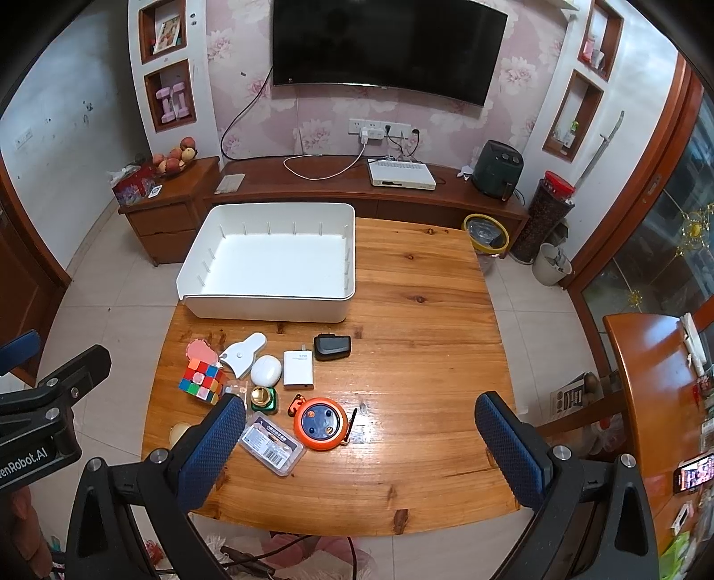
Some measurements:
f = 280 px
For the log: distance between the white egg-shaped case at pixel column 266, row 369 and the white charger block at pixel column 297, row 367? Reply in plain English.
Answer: The white charger block at pixel column 297, row 367 lies at a distance from the white egg-shaped case at pixel column 266, row 369 of about 2 inches.
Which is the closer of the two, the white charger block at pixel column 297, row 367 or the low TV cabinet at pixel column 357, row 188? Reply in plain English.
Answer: Checking the white charger block at pixel column 297, row 367 against the low TV cabinet at pixel column 357, row 188, the one with less depth is the white charger block.
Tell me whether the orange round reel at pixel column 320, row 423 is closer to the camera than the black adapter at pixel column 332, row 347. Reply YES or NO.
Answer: YES
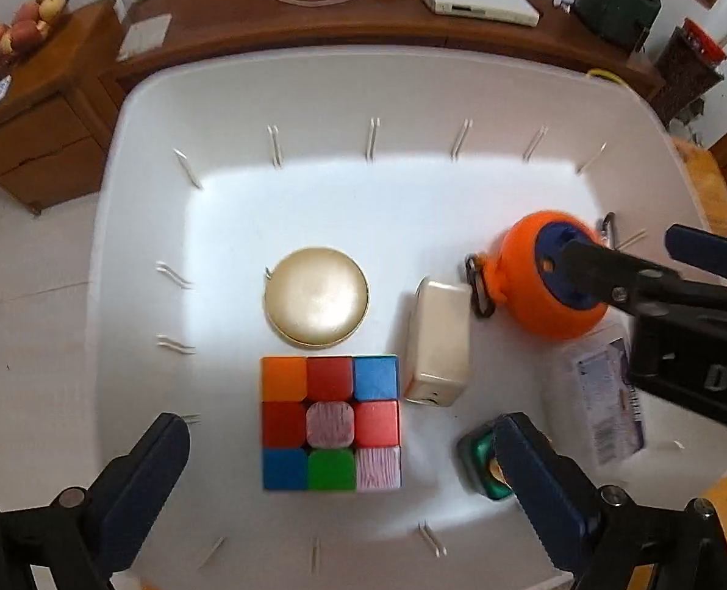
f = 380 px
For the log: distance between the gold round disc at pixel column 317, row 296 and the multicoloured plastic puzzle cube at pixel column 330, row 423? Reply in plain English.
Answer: The multicoloured plastic puzzle cube at pixel column 330, row 423 lies at a distance from the gold round disc at pixel column 317, row 296 of about 3 inches.
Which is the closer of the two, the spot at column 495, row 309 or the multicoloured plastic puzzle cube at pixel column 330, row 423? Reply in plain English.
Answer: Checking the spot at column 495, row 309 against the multicoloured plastic puzzle cube at pixel column 330, row 423, the one with less depth is the multicoloured plastic puzzle cube at pixel column 330, row 423.
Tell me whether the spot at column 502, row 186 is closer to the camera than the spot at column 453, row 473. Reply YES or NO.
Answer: NO
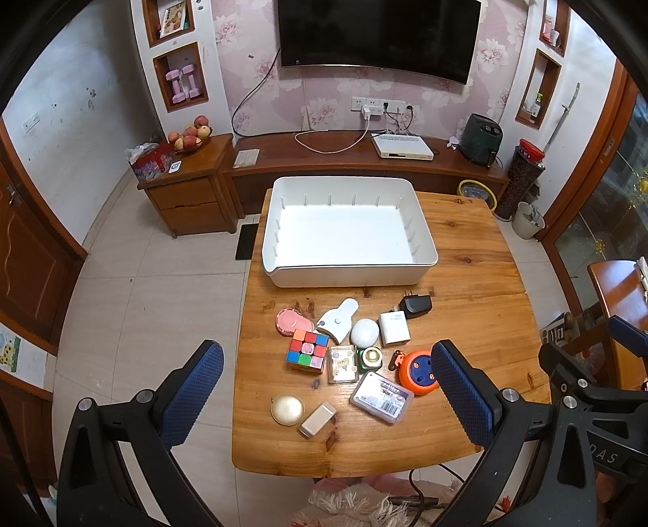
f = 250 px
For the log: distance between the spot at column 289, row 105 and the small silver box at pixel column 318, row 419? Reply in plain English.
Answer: The small silver box at pixel column 318, row 419 lies at a distance from the spot at column 289, row 105 of about 58 inches.
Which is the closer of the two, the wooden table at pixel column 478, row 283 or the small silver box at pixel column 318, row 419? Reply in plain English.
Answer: Checking the wooden table at pixel column 478, row 283 against the small silver box at pixel column 318, row 419, the one with less depth is the small silver box.
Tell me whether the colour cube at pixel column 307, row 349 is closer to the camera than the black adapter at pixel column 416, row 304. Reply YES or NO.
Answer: YES
